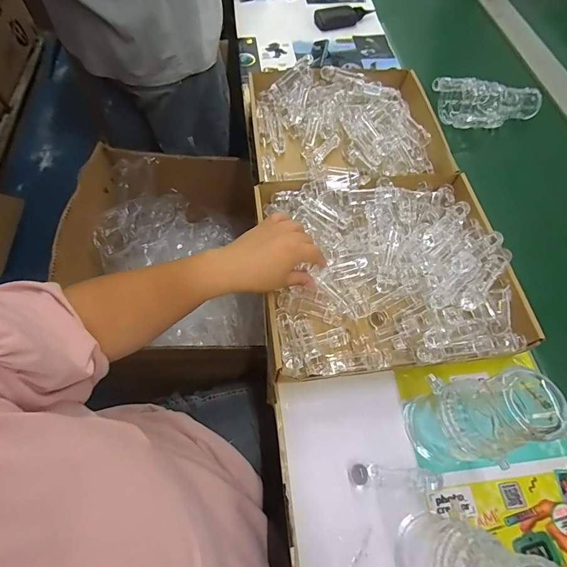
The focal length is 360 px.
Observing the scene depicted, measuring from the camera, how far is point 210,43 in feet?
2.391

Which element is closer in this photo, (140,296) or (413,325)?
(140,296)

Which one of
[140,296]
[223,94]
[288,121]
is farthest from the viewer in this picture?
[223,94]

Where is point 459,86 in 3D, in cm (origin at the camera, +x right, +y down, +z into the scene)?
(33.2, -37.2, 67.7)

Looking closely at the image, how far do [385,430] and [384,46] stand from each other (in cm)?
80.7

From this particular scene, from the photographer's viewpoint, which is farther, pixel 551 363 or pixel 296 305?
pixel 551 363

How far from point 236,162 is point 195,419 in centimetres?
51.2

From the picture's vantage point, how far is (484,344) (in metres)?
0.417

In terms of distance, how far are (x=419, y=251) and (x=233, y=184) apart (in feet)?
1.601

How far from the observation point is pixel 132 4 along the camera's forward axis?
0.624 meters

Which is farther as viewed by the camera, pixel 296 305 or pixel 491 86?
pixel 491 86

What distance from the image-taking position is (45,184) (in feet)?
5.386

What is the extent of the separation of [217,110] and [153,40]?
0.228 metres

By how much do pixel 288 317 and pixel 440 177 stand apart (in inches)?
12.57

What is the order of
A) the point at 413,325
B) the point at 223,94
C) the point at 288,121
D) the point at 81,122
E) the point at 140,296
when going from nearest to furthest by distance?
1. the point at 140,296
2. the point at 413,325
3. the point at 288,121
4. the point at 223,94
5. the point at 81,122

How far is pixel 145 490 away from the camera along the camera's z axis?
283mm

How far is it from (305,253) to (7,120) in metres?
1.870

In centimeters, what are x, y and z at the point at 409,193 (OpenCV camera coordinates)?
(18.5, -13.2, 52.6)

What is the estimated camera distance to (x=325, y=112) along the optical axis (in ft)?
2.037

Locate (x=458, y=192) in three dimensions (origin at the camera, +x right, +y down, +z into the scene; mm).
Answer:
(266, -138, 547)

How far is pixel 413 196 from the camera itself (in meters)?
0.521

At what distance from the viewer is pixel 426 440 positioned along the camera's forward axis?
0.405 metres

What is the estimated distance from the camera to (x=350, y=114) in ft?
2.032
